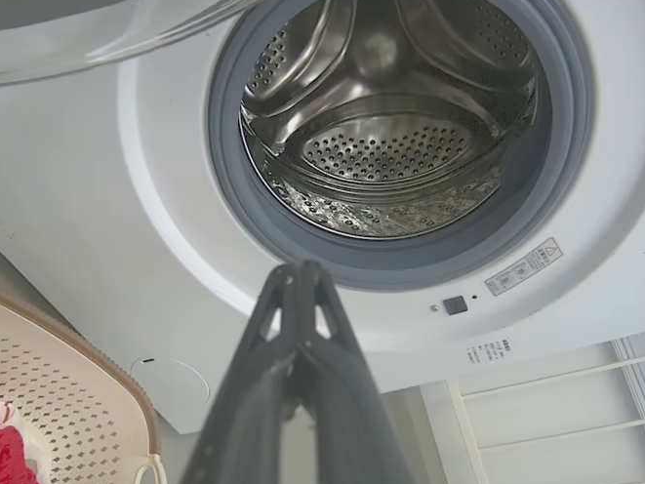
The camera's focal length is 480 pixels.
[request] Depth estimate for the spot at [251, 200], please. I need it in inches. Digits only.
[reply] 19.7
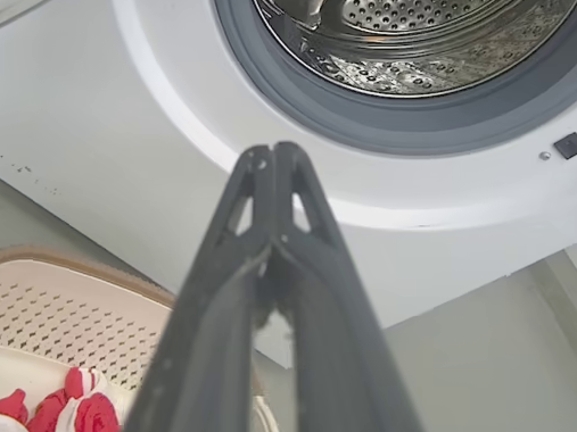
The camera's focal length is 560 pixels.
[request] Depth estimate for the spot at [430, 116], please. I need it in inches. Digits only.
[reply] 20.6
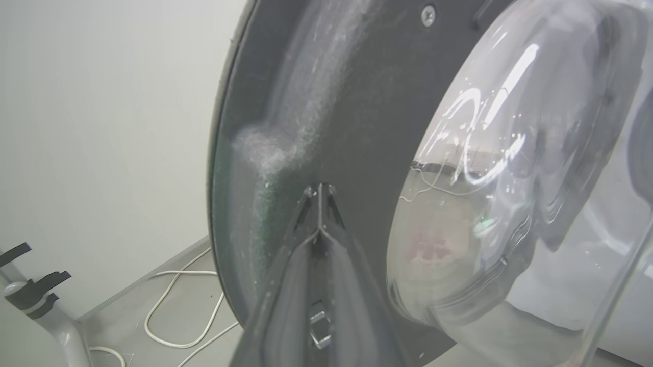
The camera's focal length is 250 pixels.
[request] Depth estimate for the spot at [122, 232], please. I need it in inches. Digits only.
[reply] 27.1
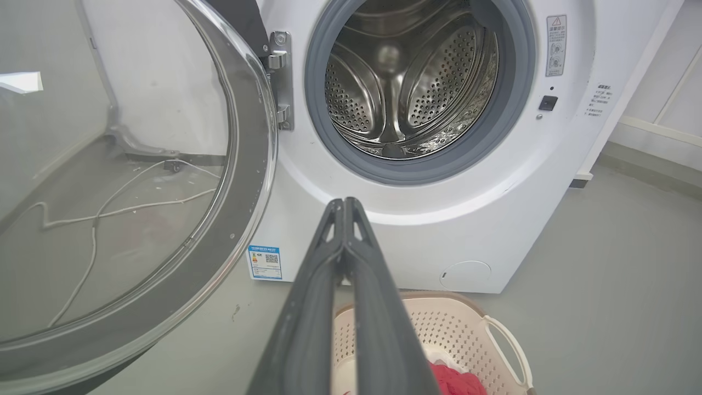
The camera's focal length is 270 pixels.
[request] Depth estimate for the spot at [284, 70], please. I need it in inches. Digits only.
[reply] 15.5
